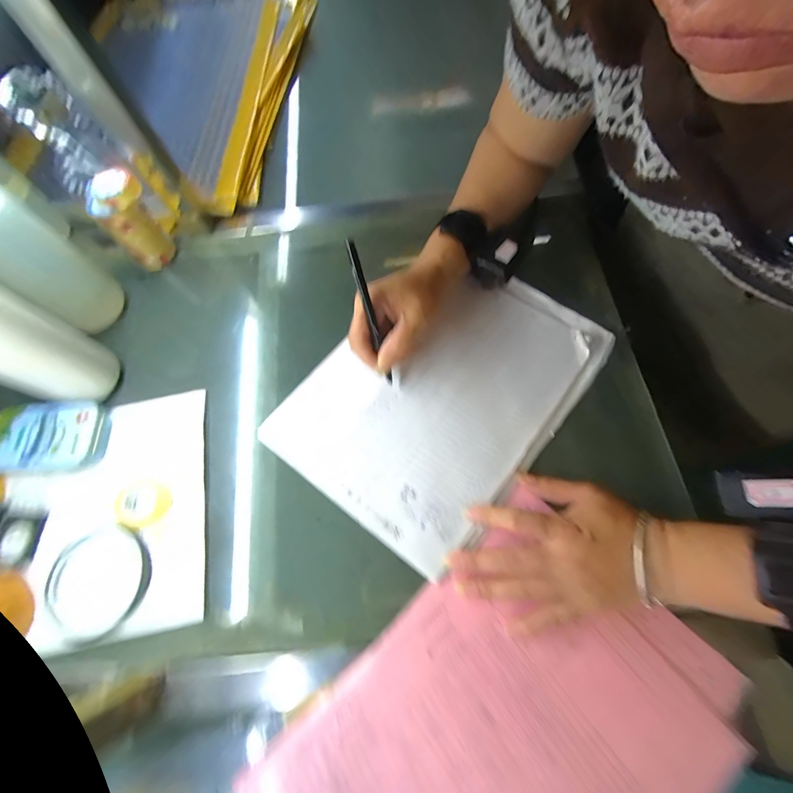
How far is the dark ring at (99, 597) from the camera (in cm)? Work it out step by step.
Edge pixels: (49, 615), (150, 552)
Physical size across the view ≈ 10.5 cm
Apparent size = √((150 − 49)² + (615 − 552)²) = 119 px
Focal length ≈ 350 px
Depth = focal length × physical size ÷ apparent size = 350 × 10.5 ÷ 119 = 30.9 cm
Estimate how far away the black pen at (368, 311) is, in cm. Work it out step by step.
Edge pixels: (349, 239), (388, 382)
Physical size across the view ≈ 13.3 cm
Apparent size = √((388 − 349)² + (382 − 239)²) = 148 px
Depth = focal length × physical size ÷ apparent size = 350 × 13.3 ÷ 148 = 31.5 cm
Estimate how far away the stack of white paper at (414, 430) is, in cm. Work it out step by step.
Edge pixels: (532, 286), (344, 513)
Physical size across the view ≈ 29.7 cm
Apparent size = √((532 − 344)² + (513 − 286)²) = 295 px
Depth = focal length × physical size ÷ apparent size = 350 × 29.7 ÷ 295 = 35.2 cm
